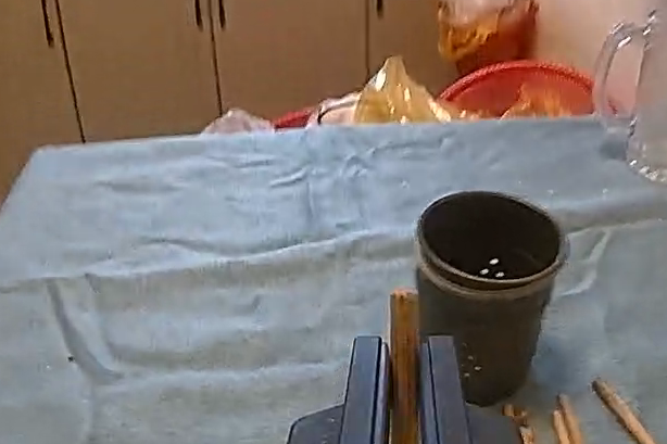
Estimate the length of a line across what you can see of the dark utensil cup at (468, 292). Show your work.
True size: about 6.9 cm
Opposite edges: (418, 276), (542, 316)
Size in the image = sqrt((542 - 418)^2 + (316 - 276)^2) = 130 px
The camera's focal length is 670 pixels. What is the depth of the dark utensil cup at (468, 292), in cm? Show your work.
Distance = focal length * true size / size in the image = 670 * 6.9 / 130 = 35.6 cm
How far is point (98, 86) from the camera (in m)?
1.486
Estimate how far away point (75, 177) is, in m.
0.574
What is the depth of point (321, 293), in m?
0.455
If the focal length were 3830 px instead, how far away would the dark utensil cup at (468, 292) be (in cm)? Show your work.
Distance = focal length * true size / size in the image = 3830 * 6.9 / 130 = 203.3 cm
